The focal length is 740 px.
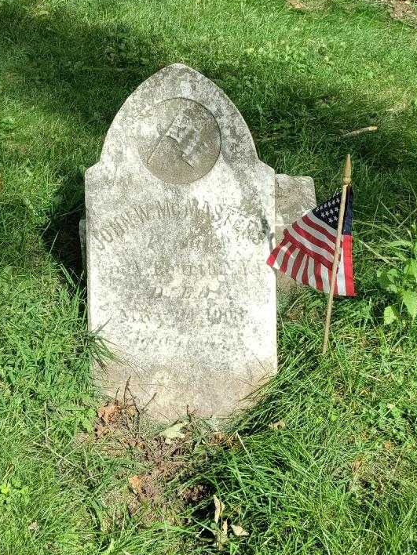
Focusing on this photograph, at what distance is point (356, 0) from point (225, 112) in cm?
325

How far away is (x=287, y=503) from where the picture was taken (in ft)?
8.92

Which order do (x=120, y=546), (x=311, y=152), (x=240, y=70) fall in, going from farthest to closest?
1. (x=240, y=70)
2. (x=311, y=152)
3. (x=120, y=546)

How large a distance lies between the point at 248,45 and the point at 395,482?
3316 millimetres

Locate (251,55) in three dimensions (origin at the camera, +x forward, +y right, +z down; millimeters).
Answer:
(4958, 295, -1519)

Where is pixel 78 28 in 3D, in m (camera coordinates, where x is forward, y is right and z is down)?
(5.20, -0.93, -1.79)

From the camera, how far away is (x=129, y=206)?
9.86 feet

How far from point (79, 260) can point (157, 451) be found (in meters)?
1.00

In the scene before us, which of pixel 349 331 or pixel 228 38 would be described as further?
pixel 228 38

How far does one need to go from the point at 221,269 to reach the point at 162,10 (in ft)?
9.78

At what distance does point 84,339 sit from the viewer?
3.18m

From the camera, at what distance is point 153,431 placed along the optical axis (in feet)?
10.4

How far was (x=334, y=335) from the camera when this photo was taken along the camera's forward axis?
3208mm

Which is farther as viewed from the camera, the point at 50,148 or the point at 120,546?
the point at 50,148

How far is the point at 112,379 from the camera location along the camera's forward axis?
322 cm

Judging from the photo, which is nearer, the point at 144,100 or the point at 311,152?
the point at 144,100

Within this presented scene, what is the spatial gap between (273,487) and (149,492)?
0.53 metres

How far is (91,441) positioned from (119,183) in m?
1.06

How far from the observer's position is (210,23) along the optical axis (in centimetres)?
524

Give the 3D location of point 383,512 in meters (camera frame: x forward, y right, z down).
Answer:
(2.72, 0.63, 0.84)

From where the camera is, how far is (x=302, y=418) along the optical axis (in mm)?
2984

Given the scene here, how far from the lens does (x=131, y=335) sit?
10.4ft

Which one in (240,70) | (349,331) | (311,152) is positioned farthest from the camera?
(240,70)
